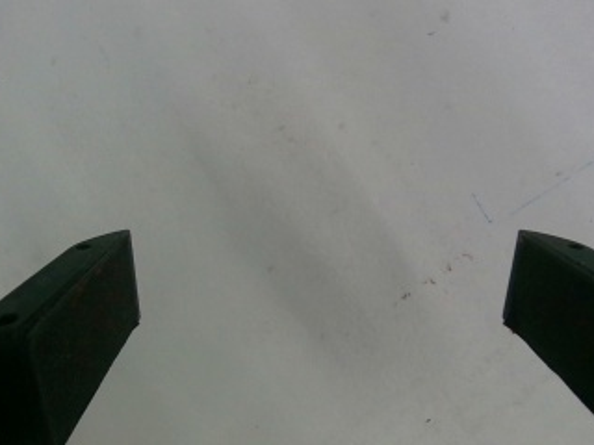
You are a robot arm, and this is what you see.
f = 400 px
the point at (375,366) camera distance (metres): 0.172
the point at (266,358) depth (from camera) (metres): 0.172
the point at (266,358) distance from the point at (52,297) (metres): 0.121
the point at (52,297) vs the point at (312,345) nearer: point at (52,297)
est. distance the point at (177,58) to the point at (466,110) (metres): 0.117
